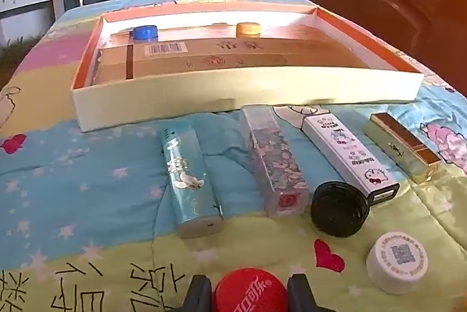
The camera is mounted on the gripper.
Does the black cap @ column 340, row 208 measure less than 20 mm from side to side? -> No
If I'm looking through this camera, how far away is the amber cap @ column 247, row 29, in mm? -> 335
Need depth of the shallow box from the camera. Answer in mm. -> 218
Could you figure out which of the red cap @ column 249, row 305 and the white cap @ column 397, row 262 is farther away? -> white cap
between the blue cap @ column 144, row 33 and the quilt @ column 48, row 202 which is further from camera -> blue cap
